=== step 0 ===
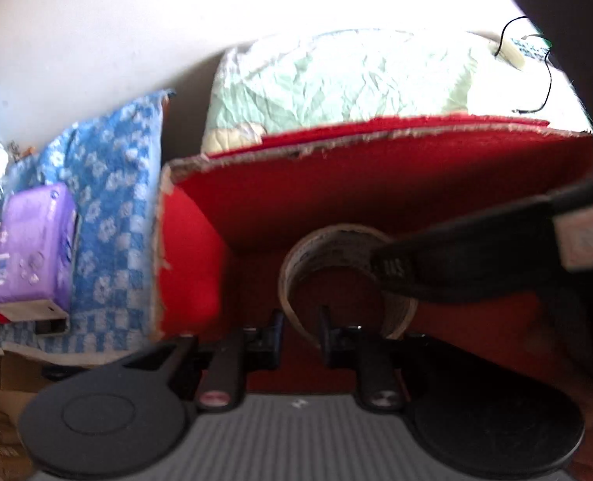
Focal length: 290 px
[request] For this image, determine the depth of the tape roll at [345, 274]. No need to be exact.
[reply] 22 cm
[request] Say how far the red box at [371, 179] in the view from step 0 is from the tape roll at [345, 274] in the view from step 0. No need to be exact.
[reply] 9 cm
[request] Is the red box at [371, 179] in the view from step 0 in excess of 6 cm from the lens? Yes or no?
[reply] yes
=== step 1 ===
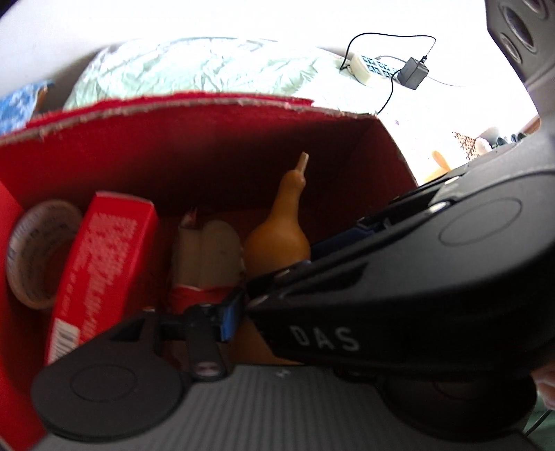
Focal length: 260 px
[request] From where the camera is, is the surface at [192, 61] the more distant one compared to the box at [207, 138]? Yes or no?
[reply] yes
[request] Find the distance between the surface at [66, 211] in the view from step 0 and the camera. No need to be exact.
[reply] 26 cm
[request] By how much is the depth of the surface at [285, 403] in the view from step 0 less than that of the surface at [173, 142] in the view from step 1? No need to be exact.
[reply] 8 cm
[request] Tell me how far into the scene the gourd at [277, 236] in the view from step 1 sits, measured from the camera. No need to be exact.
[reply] 12 cm
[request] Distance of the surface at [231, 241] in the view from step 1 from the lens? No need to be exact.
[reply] 18 cm
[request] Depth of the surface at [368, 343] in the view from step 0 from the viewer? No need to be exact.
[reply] 9 cm
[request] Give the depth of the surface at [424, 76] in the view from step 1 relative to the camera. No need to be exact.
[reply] 40 cm
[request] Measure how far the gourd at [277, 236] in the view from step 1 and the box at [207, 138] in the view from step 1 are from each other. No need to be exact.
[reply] 7 cm
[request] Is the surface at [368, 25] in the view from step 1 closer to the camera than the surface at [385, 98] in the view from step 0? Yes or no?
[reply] no
